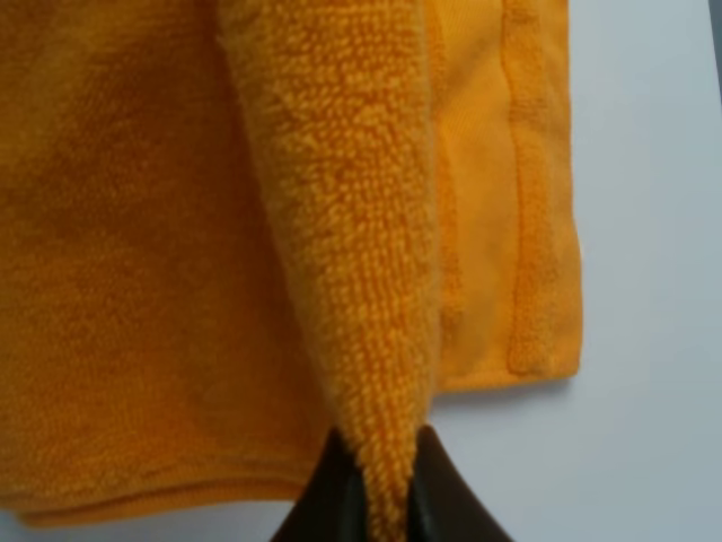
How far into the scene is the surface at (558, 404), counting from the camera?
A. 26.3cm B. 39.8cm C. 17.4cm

A.

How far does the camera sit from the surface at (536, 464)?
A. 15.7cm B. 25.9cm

B.

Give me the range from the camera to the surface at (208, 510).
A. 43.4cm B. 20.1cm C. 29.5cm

B.

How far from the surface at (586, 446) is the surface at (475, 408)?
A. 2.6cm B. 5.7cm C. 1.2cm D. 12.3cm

B.

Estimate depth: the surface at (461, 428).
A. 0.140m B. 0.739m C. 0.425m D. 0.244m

D.

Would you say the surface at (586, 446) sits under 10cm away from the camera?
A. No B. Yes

A.

